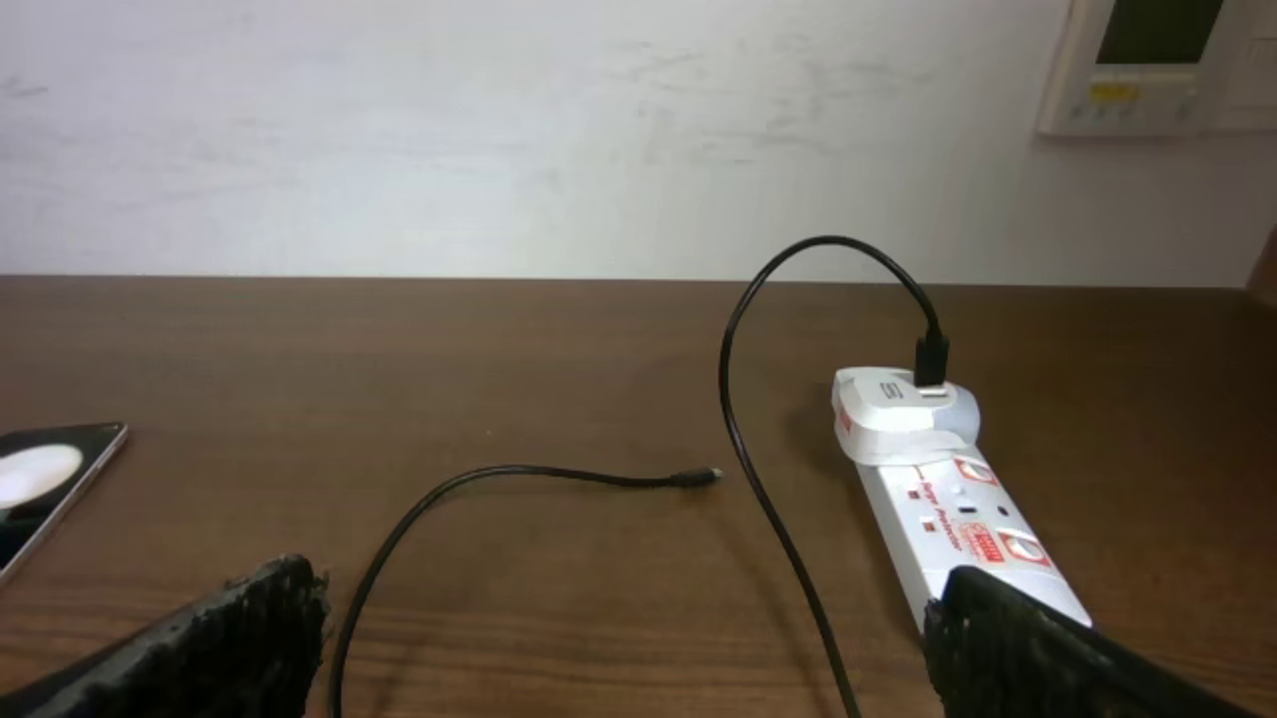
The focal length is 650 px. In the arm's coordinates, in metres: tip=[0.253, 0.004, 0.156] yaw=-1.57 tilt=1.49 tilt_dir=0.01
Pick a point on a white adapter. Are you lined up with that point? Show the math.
White adapter: at (906, 427)
Going straight down, the gripper lands: below the picture
Gap right in the picture ~ 0.137 m
Gap up in the picture ~ 0.208 m
Picture right, in the arm's axes = (cos(yaw), sin(yaw)) = (cos(-1.57), sin(-1.57)) = (0.001, -1.000)
Picture up, in the arm's axes = (-sin(yaw), cos(yaw)) = (1.000, 0.001)
Move = gap right * picture right + gap up * picture up = 0.137 * (0.001, -1.000) + 0.208 * (1.000, 0.001) = (0.208, -0.137) m
Target = tip + move = (0.253, 0.004) + (0.208, -0.137) = (0.461, -0.133) m
Length of the move = sqrt(0.208**2 + (-0.137)**2) = 0.249 m
Lined up (within 0.02 m)? 0.249 >= 0.02, so no
